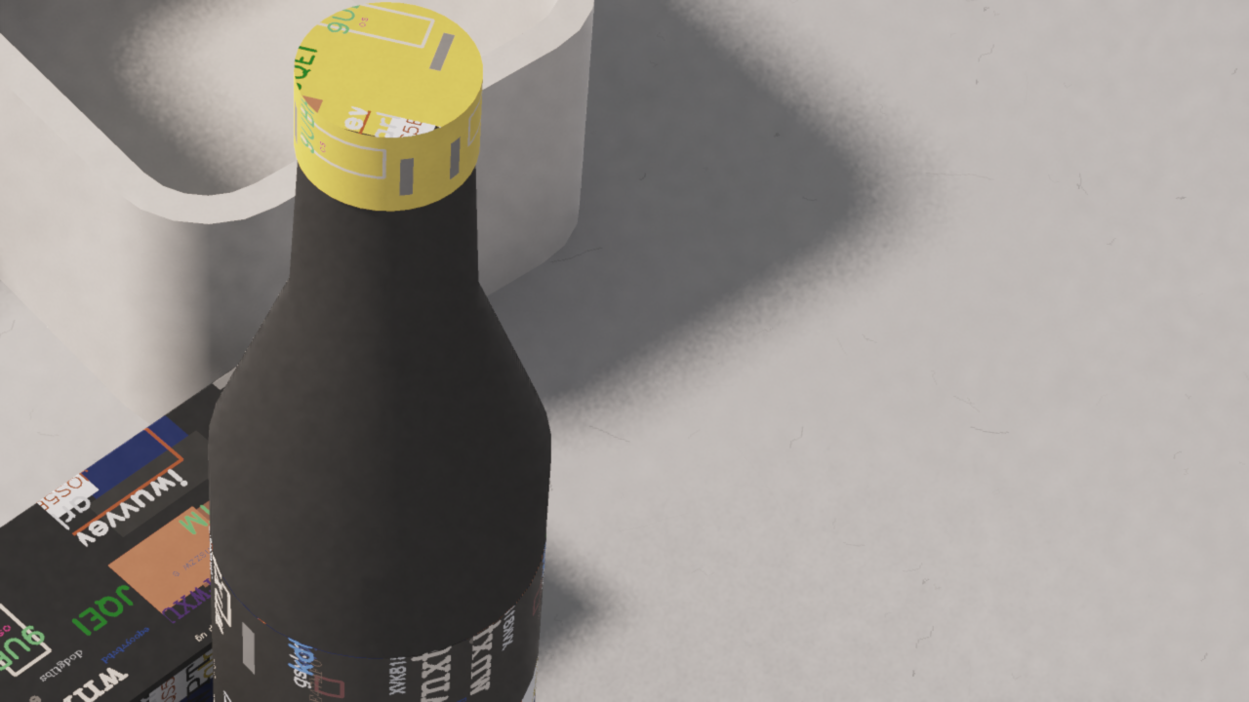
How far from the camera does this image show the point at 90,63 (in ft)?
3.287

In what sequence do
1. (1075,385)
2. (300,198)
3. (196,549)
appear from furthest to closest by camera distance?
(1075,385) → (196,549) → (300,198)

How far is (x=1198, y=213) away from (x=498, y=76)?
0.587ft

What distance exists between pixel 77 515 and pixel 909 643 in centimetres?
17.6

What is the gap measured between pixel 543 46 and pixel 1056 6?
16.7cm

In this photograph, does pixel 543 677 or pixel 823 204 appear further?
pixel 823 204

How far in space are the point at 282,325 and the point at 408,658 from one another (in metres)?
0.068

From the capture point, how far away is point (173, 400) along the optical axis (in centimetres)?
92.7

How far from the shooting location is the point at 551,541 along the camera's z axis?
92.2 centimetres

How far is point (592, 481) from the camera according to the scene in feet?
3.063

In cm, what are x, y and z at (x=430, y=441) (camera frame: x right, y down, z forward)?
(-3.2, 1.5, 72.8)

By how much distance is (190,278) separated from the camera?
2.941 feet

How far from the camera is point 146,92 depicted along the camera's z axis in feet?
3.271

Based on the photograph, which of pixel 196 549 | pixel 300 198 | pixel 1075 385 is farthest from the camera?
pixel 1075 385

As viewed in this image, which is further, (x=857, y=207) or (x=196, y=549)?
(x=857, y=207)

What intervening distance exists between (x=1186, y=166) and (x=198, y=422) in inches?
9.97

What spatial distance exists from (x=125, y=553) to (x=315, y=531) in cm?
13.5

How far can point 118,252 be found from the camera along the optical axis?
2.959 feet

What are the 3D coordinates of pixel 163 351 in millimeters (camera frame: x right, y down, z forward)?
(-97, 0, 916)

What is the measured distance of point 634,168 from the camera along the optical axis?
994 mm

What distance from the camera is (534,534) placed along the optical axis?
75.9cm

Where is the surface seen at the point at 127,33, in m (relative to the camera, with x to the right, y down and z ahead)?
(-0.115, -0.074, 1.009)
